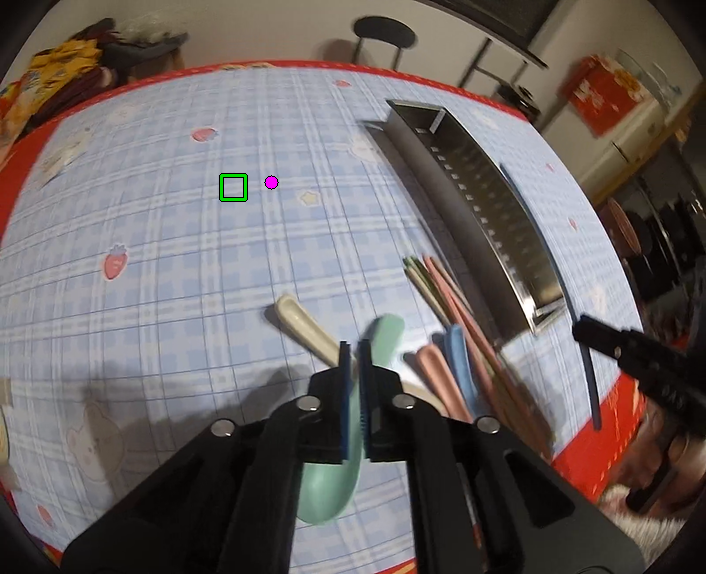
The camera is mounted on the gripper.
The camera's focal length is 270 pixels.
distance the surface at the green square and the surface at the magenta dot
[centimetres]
3.3

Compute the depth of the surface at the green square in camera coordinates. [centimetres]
20.4

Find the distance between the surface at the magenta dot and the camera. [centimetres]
21.6

